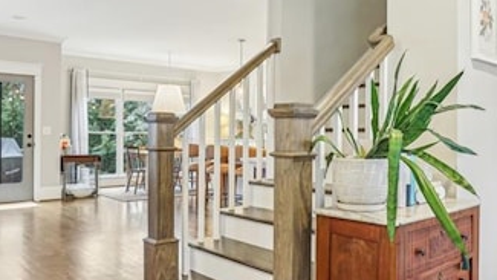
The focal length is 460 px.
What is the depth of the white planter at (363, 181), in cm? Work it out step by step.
Endpoints: (332, 184), (387, 184)
Physical size: about 22.3 cm
Size in pixels = 387 - 332 = 55 px
Depth = focal length * physical size / size in pixels = 460 * 22.3 / 55 = 186.5 cm
